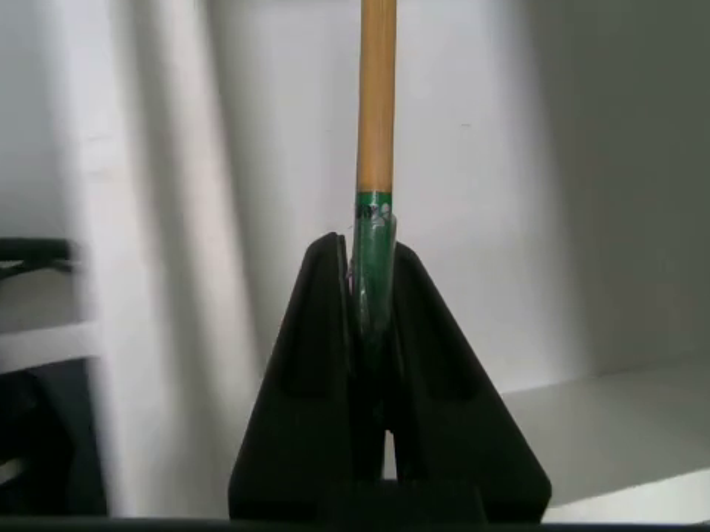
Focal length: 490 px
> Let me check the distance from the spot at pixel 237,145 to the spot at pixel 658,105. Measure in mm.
300 mm
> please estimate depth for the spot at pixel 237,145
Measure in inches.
11.5 in
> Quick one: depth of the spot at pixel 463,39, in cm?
33.9 cm
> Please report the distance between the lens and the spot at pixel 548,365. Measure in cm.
32.7 cm
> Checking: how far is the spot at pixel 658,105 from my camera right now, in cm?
36.0 cm
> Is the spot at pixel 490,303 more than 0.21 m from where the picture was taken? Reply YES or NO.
YES
